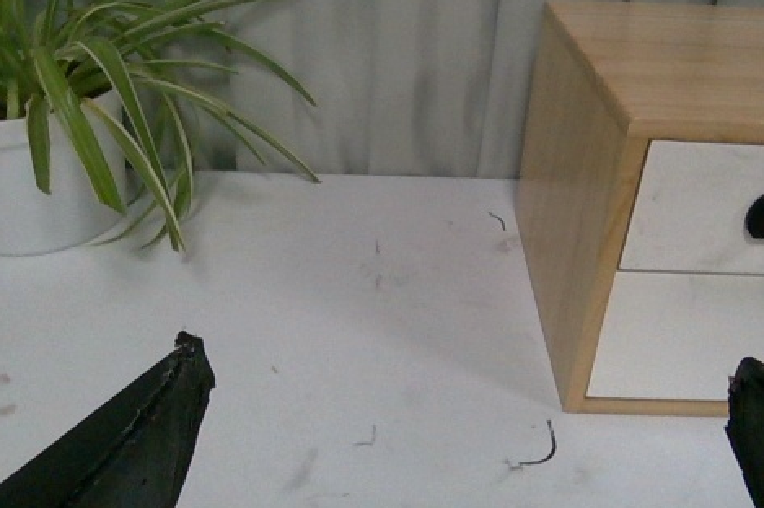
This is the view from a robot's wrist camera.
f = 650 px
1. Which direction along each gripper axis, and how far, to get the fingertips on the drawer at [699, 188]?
Right by 14.7 cm, then down by 8.7 cm, then forward by 22.1 cm
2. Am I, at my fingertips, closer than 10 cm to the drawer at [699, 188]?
No
